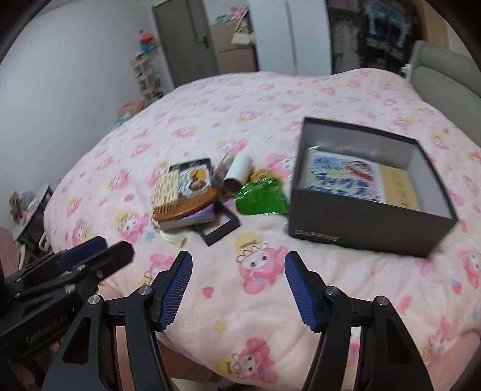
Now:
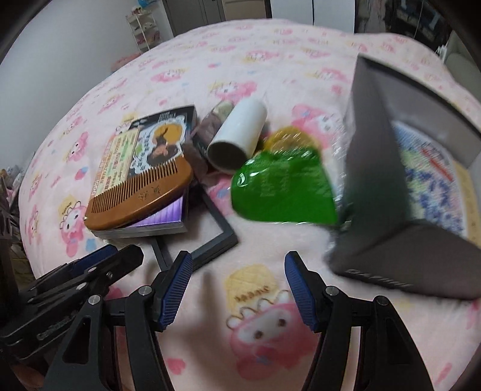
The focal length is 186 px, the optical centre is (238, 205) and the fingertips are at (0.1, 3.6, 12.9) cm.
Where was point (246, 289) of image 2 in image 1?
[245, 241]
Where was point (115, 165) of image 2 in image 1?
[167, 190]
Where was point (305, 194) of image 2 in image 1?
[270, 199]
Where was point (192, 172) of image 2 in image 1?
[216, 193]
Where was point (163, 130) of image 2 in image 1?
[194, 172]
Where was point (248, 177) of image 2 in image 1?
[243, 194]
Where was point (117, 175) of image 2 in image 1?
[171, 195]
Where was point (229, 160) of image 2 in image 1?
[233, 187]
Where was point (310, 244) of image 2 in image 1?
[276, 222]
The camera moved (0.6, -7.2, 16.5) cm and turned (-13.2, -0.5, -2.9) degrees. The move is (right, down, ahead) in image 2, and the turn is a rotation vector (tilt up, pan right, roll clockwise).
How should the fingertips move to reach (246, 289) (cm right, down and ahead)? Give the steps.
In image 1: (245, 241)
Lens distortion: small
With the camera's turn undone = (245, 241) rotated by (13.2, 0.5, 2.9) degrees = (246, 198)
Shift in y = 198 - 289 = -91 px
Pixels from centre = 198 - 205 = -7 px
Depth = (focal length * move down - pixels from centre * move ahead) / shift = (186 * (-7.2) - (-7) * 16.5) / (-91) = (-1339.2 - (-115.5)) / (-91) = -1223.7 / (-91) = 13.4 cm
Right of the camera ≈ 0.7 cm
Down from the camera ≈ 6.5 cm
From the fingertips = (right, down, depth) - fingertips = (0.7, 6.5, 13.4) - (0.1, 3.6, 12.9) = (0.6, 2.9, 0.5) cm
Between the fingers? no
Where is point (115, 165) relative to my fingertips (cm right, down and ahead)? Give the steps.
In image 1: (167, 190)
Lens distortion: too large to triangulate
Depth ≈ 17.3 cm
Right of the camera ≈ -13.9 cm
Down from the camera ≈ -4.5 cm
From the fingertips = (right, down, depth) - fingertips = (-13.9, -4.5, 17.3) - (0.1, 3.6, 12.9) = (-14.0, -8.1, 4.4) cm
Between the fingers? no
